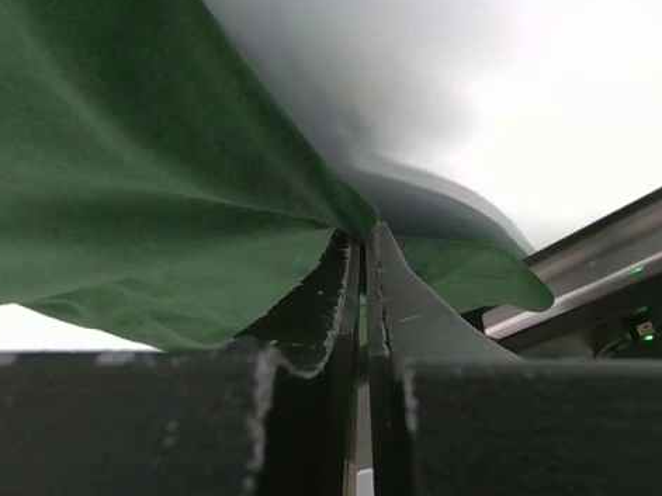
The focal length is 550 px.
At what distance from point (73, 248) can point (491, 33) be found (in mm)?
163

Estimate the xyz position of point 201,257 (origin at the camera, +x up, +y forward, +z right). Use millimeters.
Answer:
(-4, 201, -48)

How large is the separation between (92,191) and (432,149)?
0.381ft

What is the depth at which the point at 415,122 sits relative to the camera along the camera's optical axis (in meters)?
0.173

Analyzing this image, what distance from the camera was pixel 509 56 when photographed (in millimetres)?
153

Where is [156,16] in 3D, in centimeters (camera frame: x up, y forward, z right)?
(5.9, 13.8, -4.5)

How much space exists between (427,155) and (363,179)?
25 millimetres

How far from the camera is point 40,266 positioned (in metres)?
0.217

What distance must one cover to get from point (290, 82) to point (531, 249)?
0.382 ft

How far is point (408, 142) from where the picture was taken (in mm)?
179

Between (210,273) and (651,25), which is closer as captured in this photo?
(651,25)

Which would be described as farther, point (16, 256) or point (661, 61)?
point (16, 256)

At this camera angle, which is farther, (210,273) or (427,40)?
(210,273)

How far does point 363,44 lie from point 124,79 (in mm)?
66

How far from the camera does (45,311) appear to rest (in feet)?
0.844

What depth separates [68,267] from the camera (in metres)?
0.214

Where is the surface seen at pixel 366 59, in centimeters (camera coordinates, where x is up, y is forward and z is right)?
(5.5, 15.8, 1.0)

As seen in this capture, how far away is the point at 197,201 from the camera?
0.595ft

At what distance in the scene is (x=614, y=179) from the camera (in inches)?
7.22

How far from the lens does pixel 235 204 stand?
0.577 ft
